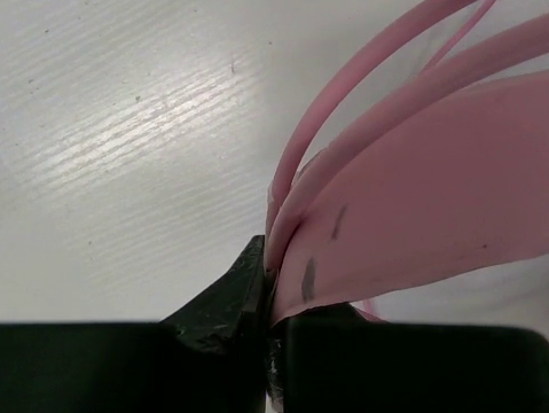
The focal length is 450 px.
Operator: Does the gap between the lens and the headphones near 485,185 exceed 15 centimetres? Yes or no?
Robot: no
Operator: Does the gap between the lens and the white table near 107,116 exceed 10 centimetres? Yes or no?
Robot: yes
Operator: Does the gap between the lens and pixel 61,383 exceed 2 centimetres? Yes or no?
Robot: yes
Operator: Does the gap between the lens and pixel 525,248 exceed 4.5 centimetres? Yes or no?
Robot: yes
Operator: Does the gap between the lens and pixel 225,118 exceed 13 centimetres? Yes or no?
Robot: yes
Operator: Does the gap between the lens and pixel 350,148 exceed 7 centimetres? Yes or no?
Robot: yes
